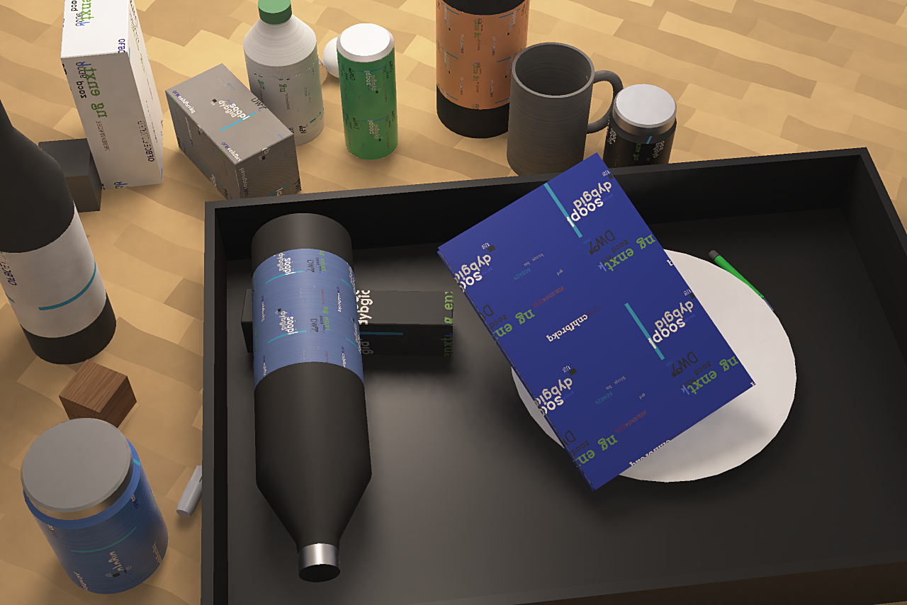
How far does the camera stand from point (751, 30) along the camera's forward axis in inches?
51.33

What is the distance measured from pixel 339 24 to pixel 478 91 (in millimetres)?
238

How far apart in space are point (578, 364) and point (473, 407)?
105 mm

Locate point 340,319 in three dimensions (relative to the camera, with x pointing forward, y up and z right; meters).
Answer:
(0.961, -0.013, -0.091)

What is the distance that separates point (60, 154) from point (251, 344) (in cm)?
27.6

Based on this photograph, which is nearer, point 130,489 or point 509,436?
point 130,489

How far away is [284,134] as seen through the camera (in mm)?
1092

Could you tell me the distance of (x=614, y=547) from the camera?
3.030 feet

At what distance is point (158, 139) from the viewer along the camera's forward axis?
3.809 ft

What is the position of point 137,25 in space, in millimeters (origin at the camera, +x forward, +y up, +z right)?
(1111, 259, -294)

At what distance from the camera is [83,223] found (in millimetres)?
1127

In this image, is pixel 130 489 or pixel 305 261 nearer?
pixel 130 489

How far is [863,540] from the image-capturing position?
929 mm

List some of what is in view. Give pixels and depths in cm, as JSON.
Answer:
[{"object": "can", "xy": [368, 91], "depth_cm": 110.2}, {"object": "box", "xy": [233, 137], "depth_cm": 109.0}]

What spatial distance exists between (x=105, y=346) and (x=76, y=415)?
0.273ft

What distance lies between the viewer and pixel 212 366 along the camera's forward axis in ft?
3.076

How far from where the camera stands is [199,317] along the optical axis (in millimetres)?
1061
